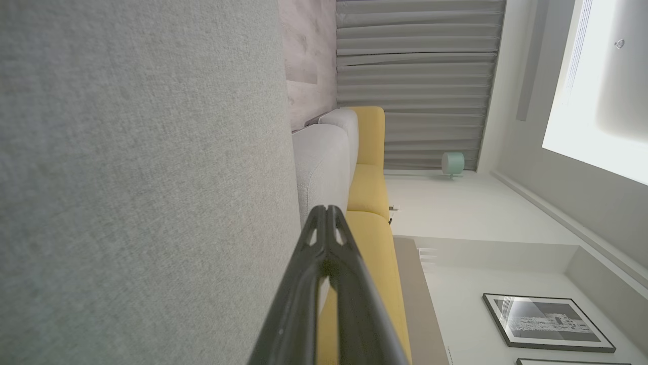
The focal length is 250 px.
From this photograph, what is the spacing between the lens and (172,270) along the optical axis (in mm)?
182

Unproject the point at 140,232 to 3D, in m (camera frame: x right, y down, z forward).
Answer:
(-0.116, 0.024, 0.153)

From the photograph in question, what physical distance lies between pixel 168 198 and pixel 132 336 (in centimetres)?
9.0

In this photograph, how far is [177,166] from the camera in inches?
7.44

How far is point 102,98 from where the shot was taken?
128 mm

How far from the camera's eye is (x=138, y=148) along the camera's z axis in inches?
5.99

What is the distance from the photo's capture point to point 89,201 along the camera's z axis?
0.121 metres

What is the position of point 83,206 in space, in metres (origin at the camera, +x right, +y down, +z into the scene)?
(-0.119, 0.006, 0.118)

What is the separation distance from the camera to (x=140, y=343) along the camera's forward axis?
0.494ft

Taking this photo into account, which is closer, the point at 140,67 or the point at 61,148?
the point at 61,148

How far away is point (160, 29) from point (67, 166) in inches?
4.81

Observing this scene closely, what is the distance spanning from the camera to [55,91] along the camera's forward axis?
4.09 inches

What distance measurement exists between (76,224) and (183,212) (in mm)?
82

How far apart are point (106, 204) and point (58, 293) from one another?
4.7 cm

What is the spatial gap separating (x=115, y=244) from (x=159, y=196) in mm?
44

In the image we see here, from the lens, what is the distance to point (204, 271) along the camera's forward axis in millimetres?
216

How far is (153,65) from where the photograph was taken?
165 millimetres

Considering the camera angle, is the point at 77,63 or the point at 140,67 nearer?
the point at 77,63

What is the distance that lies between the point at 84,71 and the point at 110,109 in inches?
0.83

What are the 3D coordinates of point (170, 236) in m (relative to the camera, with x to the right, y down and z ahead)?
(-0.114, 0.032, 0.181)
